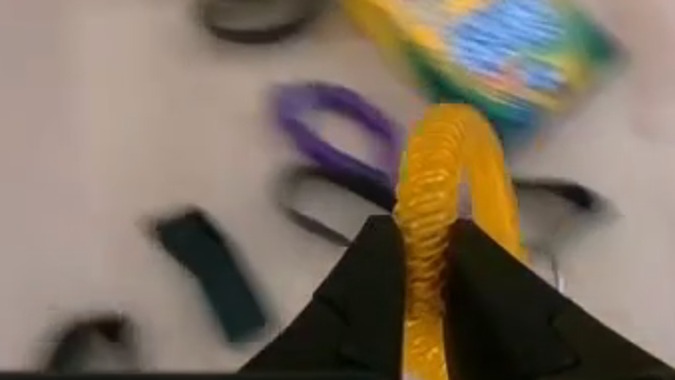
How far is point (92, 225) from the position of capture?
0.249 m

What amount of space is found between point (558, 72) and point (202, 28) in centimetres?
15.0

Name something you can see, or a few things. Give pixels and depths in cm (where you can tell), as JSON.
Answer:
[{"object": "yellow ring", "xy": [443, 211]}, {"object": "purple ring", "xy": [329, 128]}, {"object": "small black clip", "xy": [210, 273], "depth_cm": 25.0}]

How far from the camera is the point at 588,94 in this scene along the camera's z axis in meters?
0.286

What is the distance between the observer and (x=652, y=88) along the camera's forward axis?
0.290 m

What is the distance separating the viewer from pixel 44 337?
0.783 ft

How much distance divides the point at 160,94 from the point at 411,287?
196 mm

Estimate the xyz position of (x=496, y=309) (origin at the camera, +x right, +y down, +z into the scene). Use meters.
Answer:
(0.018, 0.013, 0.074)

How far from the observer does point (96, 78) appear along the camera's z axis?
0.262 meters

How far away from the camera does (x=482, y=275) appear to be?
83 mm

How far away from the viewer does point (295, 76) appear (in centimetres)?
27.3

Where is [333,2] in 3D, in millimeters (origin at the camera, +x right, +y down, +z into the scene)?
(-2, -84, 282)

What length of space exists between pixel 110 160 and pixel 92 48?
0.049m

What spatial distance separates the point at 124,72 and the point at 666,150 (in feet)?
0.781

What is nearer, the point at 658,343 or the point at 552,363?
the point at 552,363

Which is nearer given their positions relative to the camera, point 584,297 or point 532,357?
point 532,357

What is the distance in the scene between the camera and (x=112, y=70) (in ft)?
0.866

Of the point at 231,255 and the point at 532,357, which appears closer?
the point at 532,357
